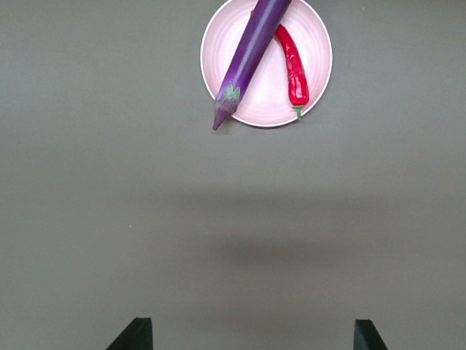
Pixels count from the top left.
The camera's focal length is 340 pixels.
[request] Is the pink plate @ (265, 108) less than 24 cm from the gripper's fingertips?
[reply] No
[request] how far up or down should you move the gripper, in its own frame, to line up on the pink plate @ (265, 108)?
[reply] Up 16.8 cm
